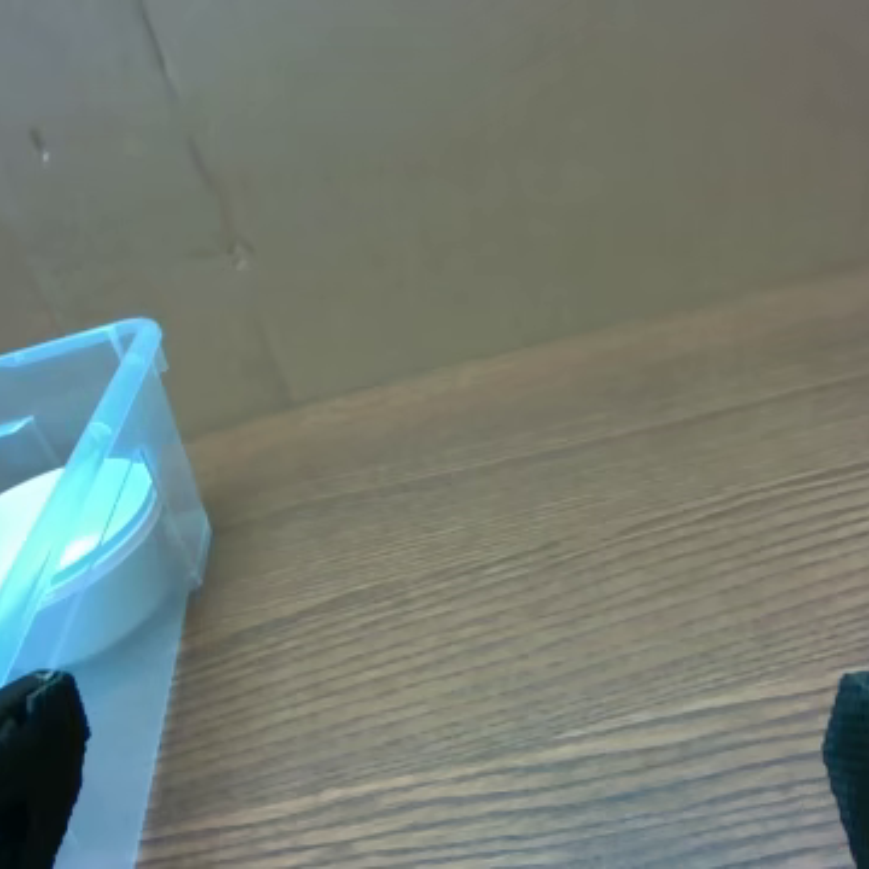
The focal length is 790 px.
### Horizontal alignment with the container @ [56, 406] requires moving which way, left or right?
Left.

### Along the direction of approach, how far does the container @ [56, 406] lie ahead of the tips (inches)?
14 inches.

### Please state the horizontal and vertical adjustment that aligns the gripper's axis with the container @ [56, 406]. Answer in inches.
Left: 9 inches, then down: 4 inches.

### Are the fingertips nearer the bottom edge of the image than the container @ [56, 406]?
Yes.

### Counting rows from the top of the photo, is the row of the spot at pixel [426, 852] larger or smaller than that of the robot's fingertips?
Larger.

